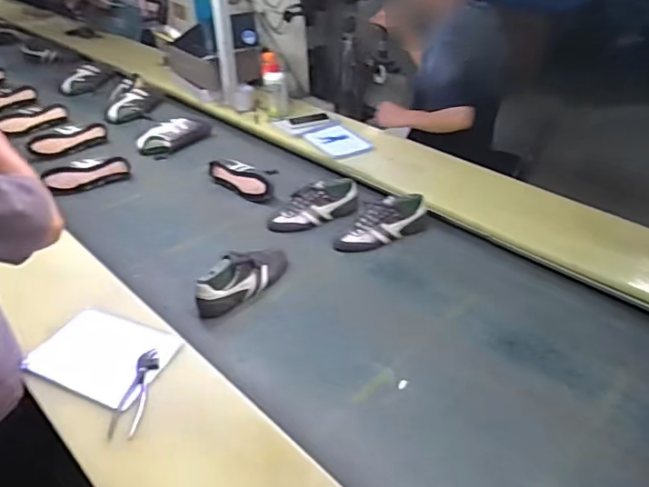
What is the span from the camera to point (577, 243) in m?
1.382

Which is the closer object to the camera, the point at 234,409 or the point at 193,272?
the point at 234,409

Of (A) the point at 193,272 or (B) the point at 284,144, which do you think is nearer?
(A) the point at 193,272

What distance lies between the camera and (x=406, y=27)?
225.0cm

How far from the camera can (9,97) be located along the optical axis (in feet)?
8.227

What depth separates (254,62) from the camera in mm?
2377

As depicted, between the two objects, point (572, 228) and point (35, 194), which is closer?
point (35, 194)

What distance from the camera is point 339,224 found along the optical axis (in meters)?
1.583

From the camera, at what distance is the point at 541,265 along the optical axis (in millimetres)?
1343

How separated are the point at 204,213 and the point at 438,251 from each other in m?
0.745

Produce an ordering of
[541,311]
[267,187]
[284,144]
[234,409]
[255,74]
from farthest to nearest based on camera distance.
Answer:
1. [255,74]
2. [284,144]
3. [267,187]
4. [541,311]
5. [234,409]

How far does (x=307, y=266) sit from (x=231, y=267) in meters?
0.239

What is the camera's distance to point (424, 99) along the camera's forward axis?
6.011ft

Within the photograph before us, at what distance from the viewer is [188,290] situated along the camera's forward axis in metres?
1.323

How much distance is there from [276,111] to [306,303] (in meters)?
1.114

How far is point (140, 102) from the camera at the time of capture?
2.435 meters

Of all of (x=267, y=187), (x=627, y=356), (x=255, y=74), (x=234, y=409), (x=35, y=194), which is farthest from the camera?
(x=255, y=74)

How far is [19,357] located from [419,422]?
803mm

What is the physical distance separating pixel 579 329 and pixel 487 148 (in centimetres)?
105.9

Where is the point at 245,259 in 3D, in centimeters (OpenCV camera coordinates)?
(-18.7, 3.8, 128.5)

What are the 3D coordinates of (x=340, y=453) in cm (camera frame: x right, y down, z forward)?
(3.1, 40.9, 104.0)

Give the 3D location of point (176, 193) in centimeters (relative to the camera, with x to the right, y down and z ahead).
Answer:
(-49.4, -16.6, 181.0)

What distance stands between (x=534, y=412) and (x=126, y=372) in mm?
790
